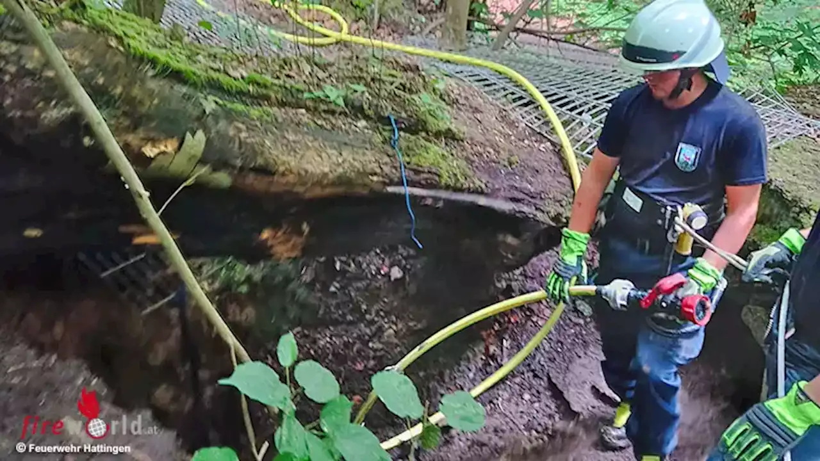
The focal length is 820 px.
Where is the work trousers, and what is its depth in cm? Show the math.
Location: (643, 347)
Endpoints: (625, 236), (659, 454)
Size in the image = sqrt((659 - 625)**2 + (454 - 236)**2) = 221 px
Real size ~ 81.6 cm
Depth = focal length * real size / size in the image = 820 * 81.6 / 221 = 302.8 cm
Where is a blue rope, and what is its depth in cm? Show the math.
Location: (403, 180)
Endpoints: (390, 115), (420, 248)
Size in the image = sqrt((420 - 390)**2 + (248 - 115)**2) = 136 px
Real size ~ 56.9 cm
Depth = focal length * real size / size in the image = 820 * 56.9 / 136 = 343.1 cm
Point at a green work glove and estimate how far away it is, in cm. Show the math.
Location: (568, 266)
Endpoints: (556, 302), (579, 232)
Size in the image = sqrt((579 - 556)**2 + (302 - 232)**2) = 74 px
Real size ~ 27.4 cm
Depth = focal length * real size / size in the image = 820 * 27.4 / 74 = 303.6 cm
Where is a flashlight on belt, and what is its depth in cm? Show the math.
Location: (693, 222)
Endpoints: (681, 254), (697, 205)
Size in the image = sqrt((697 - 681)**2 + (254 - 205)**2) = 52 px
Real size ~ 16.9 cm
Depth = focal length * real size / size in the image = 820 * 16.9 / 52 = 266.5 cm
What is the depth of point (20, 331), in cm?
286.5
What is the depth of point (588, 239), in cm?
305.9
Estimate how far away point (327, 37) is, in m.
3.82
